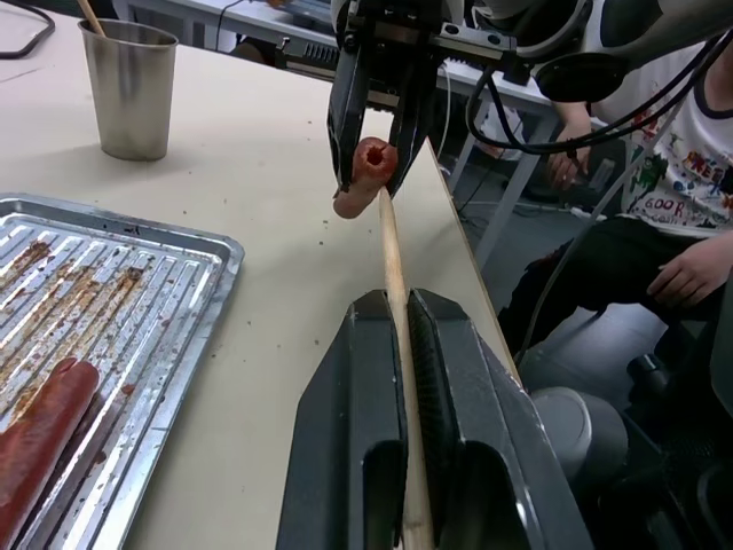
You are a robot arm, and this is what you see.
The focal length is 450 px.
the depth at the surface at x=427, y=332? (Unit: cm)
7.7 cm
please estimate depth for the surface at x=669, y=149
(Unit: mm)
1159 mm
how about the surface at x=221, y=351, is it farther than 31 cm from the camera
no
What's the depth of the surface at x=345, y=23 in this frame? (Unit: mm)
210 mm
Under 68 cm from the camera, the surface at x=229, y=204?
yes
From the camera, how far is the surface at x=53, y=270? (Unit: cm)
22.8 cm
